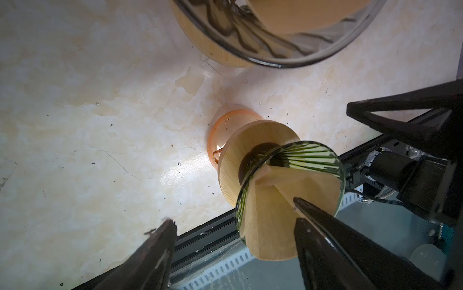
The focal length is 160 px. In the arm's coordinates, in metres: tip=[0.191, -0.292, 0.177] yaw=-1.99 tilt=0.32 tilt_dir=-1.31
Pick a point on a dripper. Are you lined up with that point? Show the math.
Dripper: at (310, 155)
Where the gripper would land: (205, 144)
Error right in the image ~ 0.078 m
Error up in the image ~ 0.023 m, ignoring height (the point only appears below the landing spot because of the viewpoint)
Image right, in the arm's axes = (cos(yaw), sin(yaw)) = (cos(-1.99), sin(-1.99)) = (-0.407, -0.913)
Image up, in the arm's axes = (-sin(yaw), cos(yaw)) = (0.913, -0.407)
Move = error right * image right + error up * image up = 0.078 * (-0.407, -0.913) + 0.023 * (0.913, -0.407) = (-0.011, -0.081) m
Goal = tip + move = (0.191, -0.292) + (-0.011, -0.081) = (0.180, -0.373) m
Length of the move = sqrt((-0.011)**2 + (-0.081)**2) = 0.082 m
Lined up (within 0.02 m)? 0.082 >= 0.02, so no
